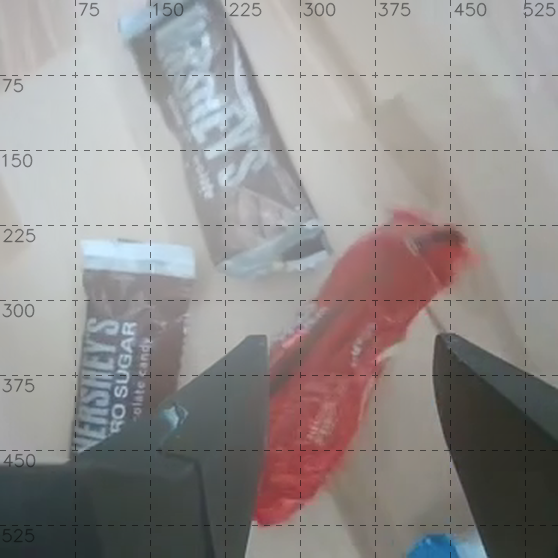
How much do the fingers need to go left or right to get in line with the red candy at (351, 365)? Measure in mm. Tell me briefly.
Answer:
Roughly 3 mm left for the red candy at (351, 365).
